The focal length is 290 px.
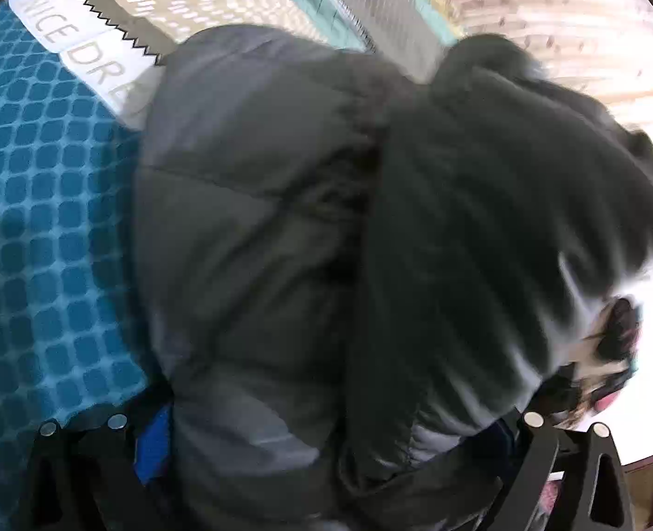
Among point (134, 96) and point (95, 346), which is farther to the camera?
point (134, 96)

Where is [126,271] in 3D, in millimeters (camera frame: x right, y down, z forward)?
(-68, 1, 80)

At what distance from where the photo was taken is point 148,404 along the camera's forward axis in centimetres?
7.1

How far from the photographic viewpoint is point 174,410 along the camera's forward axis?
0.077 metres

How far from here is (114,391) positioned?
6.6cm

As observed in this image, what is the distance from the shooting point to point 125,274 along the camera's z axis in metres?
0.079

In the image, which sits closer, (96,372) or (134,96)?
(96,372)

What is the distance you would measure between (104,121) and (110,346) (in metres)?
0.086

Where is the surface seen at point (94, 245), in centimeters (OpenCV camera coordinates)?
(-7.6, -0.8, 7.2)

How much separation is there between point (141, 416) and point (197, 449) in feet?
0.068

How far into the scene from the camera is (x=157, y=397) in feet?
0.247

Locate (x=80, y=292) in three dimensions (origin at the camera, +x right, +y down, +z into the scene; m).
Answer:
(-0.077, 0.007, 0.065)

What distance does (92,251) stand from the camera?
0.232 feet

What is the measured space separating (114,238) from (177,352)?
0.045 metres

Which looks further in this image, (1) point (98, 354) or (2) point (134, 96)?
(2) point (134, 96)

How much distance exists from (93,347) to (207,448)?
0.048 m

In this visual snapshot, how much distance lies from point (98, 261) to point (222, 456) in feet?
0.244

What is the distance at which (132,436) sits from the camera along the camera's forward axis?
0.056m

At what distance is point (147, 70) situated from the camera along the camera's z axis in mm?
95

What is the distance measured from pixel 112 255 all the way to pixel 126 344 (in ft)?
0.098

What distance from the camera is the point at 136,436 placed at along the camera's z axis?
0.189 ft
